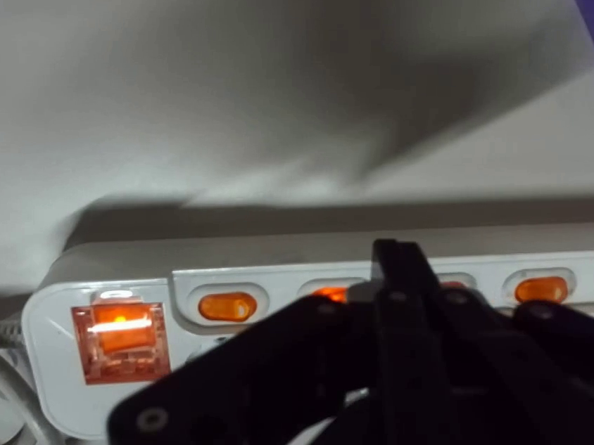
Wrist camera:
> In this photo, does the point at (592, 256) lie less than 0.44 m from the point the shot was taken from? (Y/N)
Y
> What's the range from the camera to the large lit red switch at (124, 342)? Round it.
0.20 m
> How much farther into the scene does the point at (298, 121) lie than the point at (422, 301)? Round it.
0.08 m
